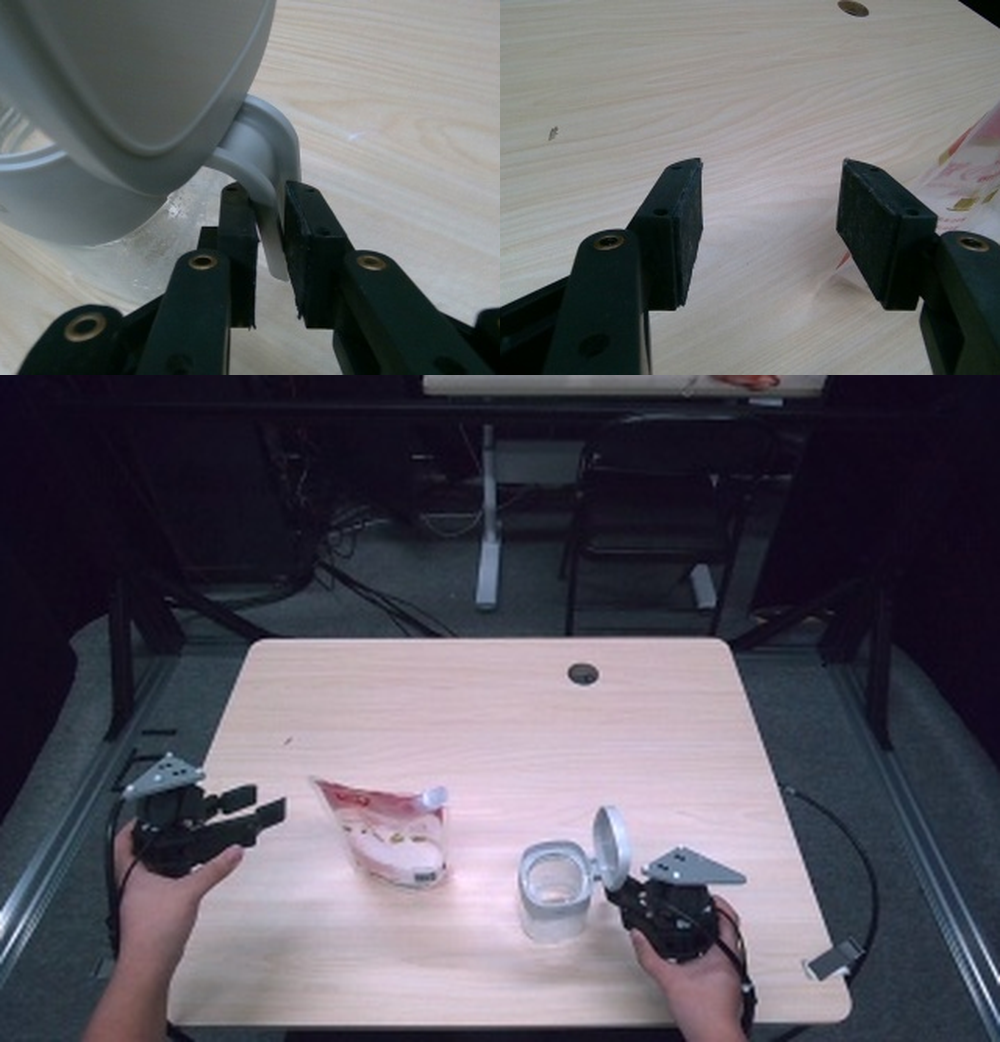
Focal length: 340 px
Checking: how far is point <463, 197> from my camera right now?

About 171 mm.

Checking: how far is point <265, 269> from my camera right now?

About 157 mm.

Checking: how far is the white handle near <263, 147> from my camera right now?

About 99 mm.

